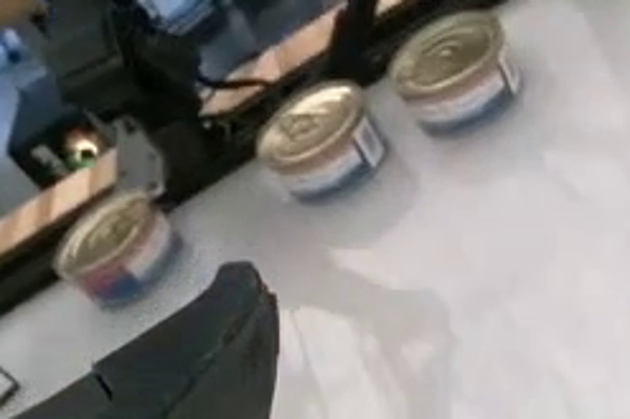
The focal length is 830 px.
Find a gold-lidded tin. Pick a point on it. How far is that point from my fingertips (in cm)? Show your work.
Where the fingertips would meet: pixel (466, 310), depth ≈ 11.0 cm
Gold-lidded tin: pixel (321, 148), depth ≈ 54.9 cm
Forward = object depth - fingertip depth = 54.9 - 11.0 = 43.9 cm
Right of the fingertips ≈ -5.6 cm
Down from the fingertips ≈ -3.1 cm
Distance = √(forward² + right² + down²) = √(43.9² + (-5.6)² + (-3.1)²) = 44.4 cm
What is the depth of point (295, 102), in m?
0.61
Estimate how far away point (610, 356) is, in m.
0.37
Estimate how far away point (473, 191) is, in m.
0.51
